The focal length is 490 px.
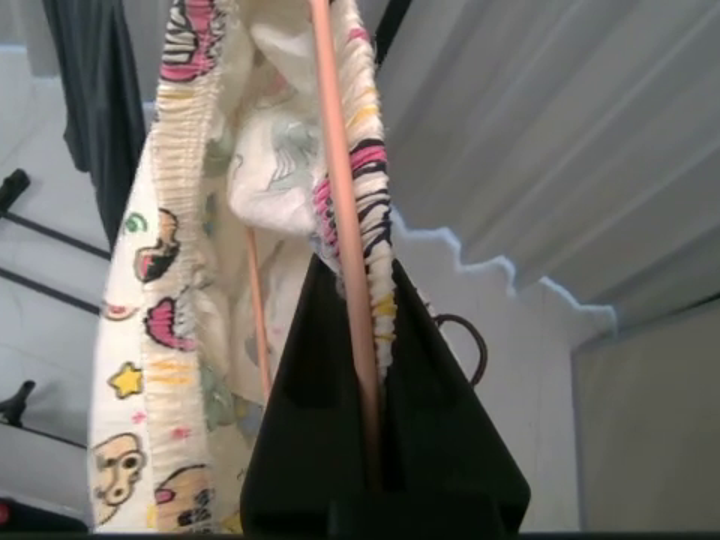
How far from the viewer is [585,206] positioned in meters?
1.301

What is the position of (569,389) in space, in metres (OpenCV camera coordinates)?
(0.622, 0.359, 1.513)

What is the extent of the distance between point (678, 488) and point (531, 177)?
30.86 inches

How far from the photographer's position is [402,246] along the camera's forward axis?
4.997ft

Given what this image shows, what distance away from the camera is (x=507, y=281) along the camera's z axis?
63.29 inches

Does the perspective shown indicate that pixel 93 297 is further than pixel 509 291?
No

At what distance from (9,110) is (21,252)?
46.7 cm

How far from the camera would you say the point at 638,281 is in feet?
5.100

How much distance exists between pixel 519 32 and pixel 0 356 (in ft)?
4.233

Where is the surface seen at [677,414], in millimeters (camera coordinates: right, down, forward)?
(751, 345, 1220)

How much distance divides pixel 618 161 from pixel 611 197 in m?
0.110

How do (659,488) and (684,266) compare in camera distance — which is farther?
(684,266)

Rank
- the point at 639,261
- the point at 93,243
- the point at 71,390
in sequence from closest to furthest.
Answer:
the point at 71,390 → the point at 93,243 → the point at 639,261

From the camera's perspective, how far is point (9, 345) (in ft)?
3.267

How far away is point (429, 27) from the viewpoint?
3.366 ft

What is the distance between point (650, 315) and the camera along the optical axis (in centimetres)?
160.2

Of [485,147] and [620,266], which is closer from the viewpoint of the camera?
[485,147]

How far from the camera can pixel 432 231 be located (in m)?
1.547

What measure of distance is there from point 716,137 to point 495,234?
0.548 m

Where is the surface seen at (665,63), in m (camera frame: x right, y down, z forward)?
(0.573, -0.390, 0.968)

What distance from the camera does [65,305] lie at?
42.46 inches

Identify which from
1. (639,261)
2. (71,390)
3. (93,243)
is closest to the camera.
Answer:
(71,390)

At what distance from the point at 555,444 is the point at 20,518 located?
1292 mm
